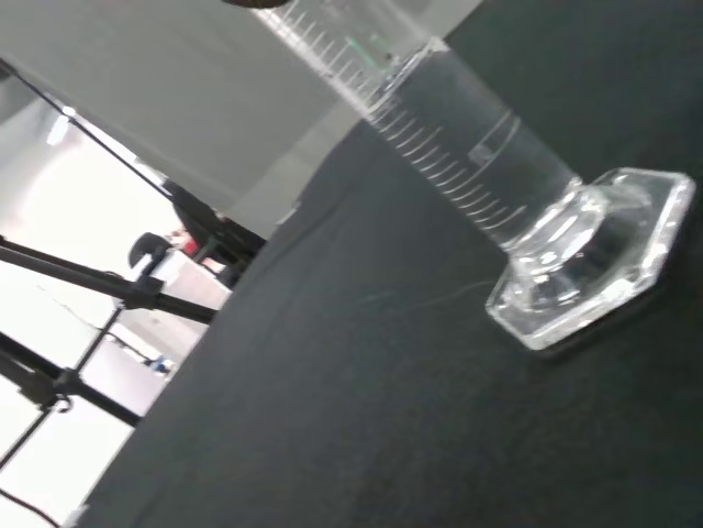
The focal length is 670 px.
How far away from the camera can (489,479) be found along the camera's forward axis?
15.9 cm

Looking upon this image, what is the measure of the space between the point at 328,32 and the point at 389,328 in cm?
14.5

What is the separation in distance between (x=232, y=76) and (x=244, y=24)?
0.521 feet

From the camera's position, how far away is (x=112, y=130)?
1.997 metres

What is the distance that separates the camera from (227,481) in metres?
0.308

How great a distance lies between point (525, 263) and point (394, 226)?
0.202 meters

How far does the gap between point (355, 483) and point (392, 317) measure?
0.088 m

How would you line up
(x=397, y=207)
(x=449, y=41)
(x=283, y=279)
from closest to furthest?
(x=397, y=207), (x=283, y=279), (x=449, y=41)

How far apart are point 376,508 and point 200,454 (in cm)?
21.2

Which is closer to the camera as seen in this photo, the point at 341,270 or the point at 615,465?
the point at 615,465

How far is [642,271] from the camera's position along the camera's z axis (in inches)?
6.38

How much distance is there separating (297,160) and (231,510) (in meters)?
1.743

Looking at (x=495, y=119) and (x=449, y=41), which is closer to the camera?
(x=495, y=119)

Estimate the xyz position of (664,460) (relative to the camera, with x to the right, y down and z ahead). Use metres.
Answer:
(0.056, 0.035, 0.123)

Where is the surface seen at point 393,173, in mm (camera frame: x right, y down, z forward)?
(29, -67, 488)

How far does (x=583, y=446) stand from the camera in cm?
14.2

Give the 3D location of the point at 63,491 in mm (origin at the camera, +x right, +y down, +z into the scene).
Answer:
(-762, 592, 1774)

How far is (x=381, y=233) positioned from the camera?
39.6cm

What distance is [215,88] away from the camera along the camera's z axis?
1833 mm

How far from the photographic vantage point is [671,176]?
178 mm

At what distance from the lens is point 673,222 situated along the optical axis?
16.5 cm

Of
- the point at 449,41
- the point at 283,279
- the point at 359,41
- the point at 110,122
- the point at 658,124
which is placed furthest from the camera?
the point at 110,122

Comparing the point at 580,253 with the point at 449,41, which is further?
the point at 449,41
